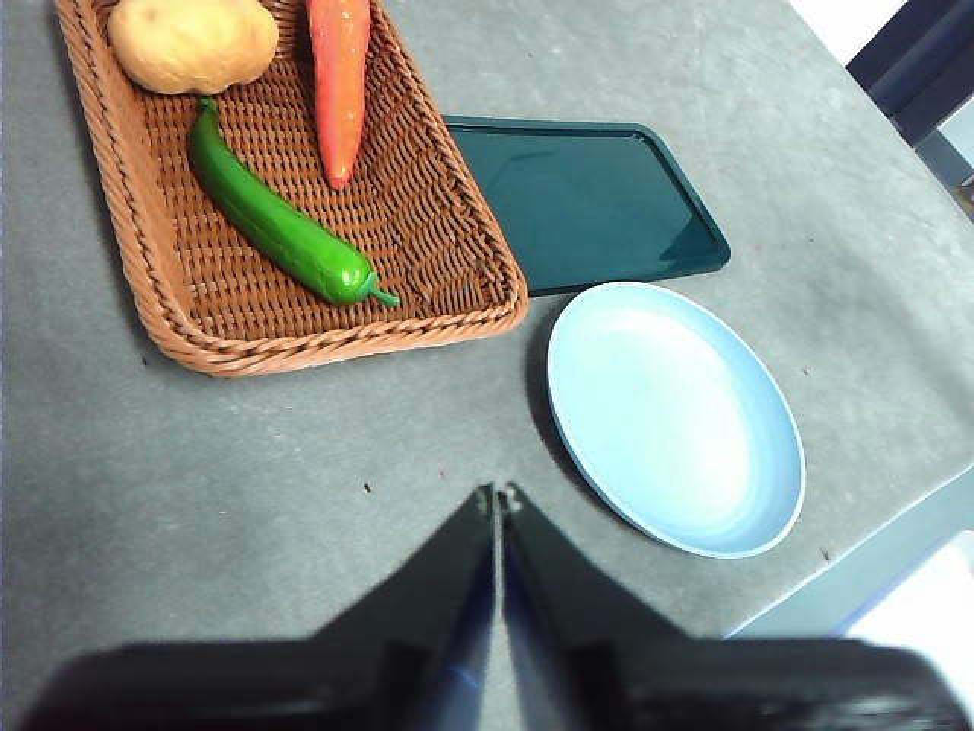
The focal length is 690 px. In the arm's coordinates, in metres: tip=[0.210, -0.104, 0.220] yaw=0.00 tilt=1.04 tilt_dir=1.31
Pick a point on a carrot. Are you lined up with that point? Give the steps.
Carrot: at (341, 86)
Spot straight below the gripper: (298, 710)
Offset right in the image ≈ -0.040 m, ignoring height (the point only appears right of the landing spot because of the viewpoint)
Offset up in the image ≈ 0.337 m
Image right, in the arm's axes = (cos(yaw), sin(yaw)) = (cos(0.00), sin(0.00)) = (1.000, 0.000)
Image up, in the arm's axes = (-sin(yaw), cos(yaw)) = (0.000, 1.000)
Move = offset right × image right + offset up × image up = -0.040 × (1.000, 0.000) + 0.337 × (0.000, 1.000) = (-0.040, 0.337) m
New position = tip + move = (0.210, -0.104) + (-0.040, 0.337) = (0.170, 0.233) m
Distance to move = √((-0.040)² + 0.337²) = 0.339 m
Lined up (within 0.02 m)? 0.339 ≥ 0.02, so no
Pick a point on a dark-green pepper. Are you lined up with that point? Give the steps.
Dark-green pepper: at (276, 227)
Spot straight below the gripper: (298, 710)
Offset right in the image ≈ -0.057 m
Offset up in the image ≈ 0.219 m
Image right, in the arm's axes = (cos(yaw), sin(yaw)) = (cos(0.00), sin(0.00)) = (1.000, 0.000)
Image up, in the arm's axes = (-sin(yaw), cos(yaw)) = (0.000, 1.000)
Move = offset right × image right + offset up × image up = -0.057 × (1.000, 0.000) + 0.219 × (0.000, 1.000) = (-0.057, 0.219) m
New position = tip + move = (0.210, -0.104) + (-0.057, 0.219) = (0.153, 0.115) m
Distance to move = √((-0.057)² + 0.219²) = 0.226 m
Lined up (within 0.02 m)? 0.226 ≥ 0.02, so no
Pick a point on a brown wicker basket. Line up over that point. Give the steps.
Brown wicker basket: at (166, 305)
Spot straight below the gripper: (298, 710)
Offset right in the image ≈ -0.089 m
Offset up in the image ≈ 0.134 m
Image right, in the arm's axes = (cos(yaw), sin(yaw)) = (cos(0.00), sin(0.00)) = (1.000, 0.000)
Image up, in the arm's axes = (-sin(yaw), cos(yaw)) = (0.000, 1.000)
Move = offset right × image right + offset up × image up = -0.089 × (1.000, 0.000) + 0.134 × (0.000, 1.000) = (-0.089, 0.134) m
New position = tip + move = (0.210, -0.104) + (-0.089, 0.134) = (0.121, 0.030) m
Distance to move = √((-0.089)² + 0.134²) = 0.161 m
Lined up to begin with (within 0.02 m)? 0.161 ≥ 0.02, so no
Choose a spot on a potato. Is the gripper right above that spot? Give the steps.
Potato: at (192, 40)
Spot straight below the gripper: (298, 710)
Offset right in the image ≈ -0.123 m
Offset up in the image ≈ 0.318 m
Image right, in the arm's axes = (cos(yaw), sin(yaw)) = (cos(0.00), sin(0.00)) = (1.000, 0.000)
Image up, in the arm's axes = (-sin(yaw), cos(yaw)) = (0.000, 1.000)
Move = offset right × image right + offset up × image up = -0.123 × (1.000, 0.000) + 0.318 × (0.000, 1.000) = (-0.123, 0.318) m
New position = tip + move = (0.210, -0.104) + (-0.123, 0.318) = (0.087, 0.214) m
Distance to move = √((-0.123)² + 0.318²) = 0.341 m
Lined up (within 0.02 m)? 0.341 ≥ 0.02, so no
